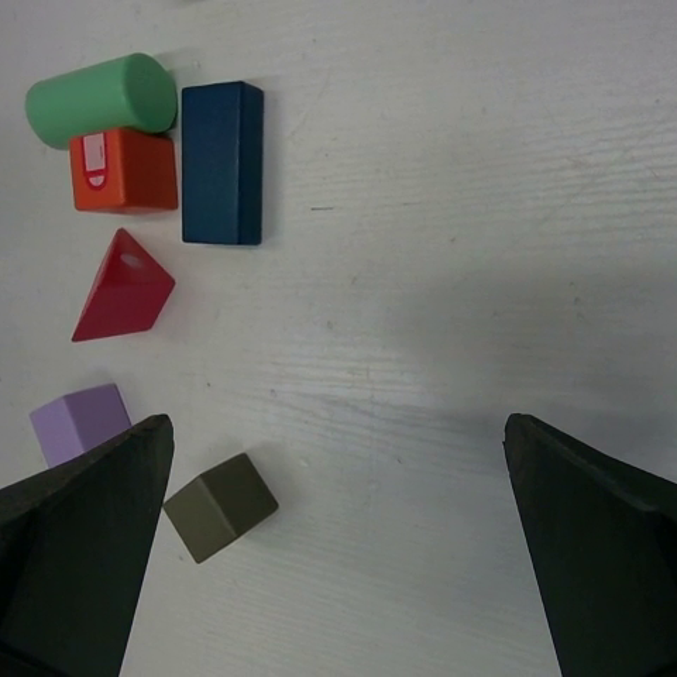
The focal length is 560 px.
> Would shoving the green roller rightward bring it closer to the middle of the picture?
yes
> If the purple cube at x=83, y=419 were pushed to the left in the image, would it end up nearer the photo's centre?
no
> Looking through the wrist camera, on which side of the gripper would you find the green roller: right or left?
left
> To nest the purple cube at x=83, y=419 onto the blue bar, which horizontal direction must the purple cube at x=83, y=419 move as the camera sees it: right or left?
right
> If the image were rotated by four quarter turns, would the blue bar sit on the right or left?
left
